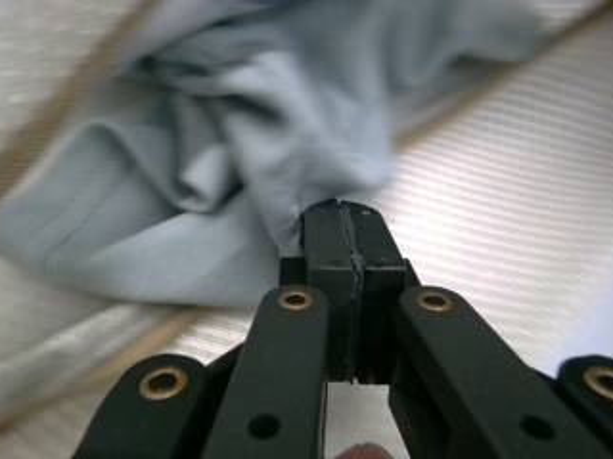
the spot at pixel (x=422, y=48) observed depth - 5.4 inches.
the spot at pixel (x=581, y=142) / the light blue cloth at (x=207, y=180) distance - 5.3 inches.
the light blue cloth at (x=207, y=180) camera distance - 4.4 inches.
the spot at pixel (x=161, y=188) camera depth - 4.6 inches.
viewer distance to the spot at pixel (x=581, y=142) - 6.0 inches.
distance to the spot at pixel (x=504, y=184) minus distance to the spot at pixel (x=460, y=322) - 3.0 inches.
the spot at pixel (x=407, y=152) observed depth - 5.3 inches.
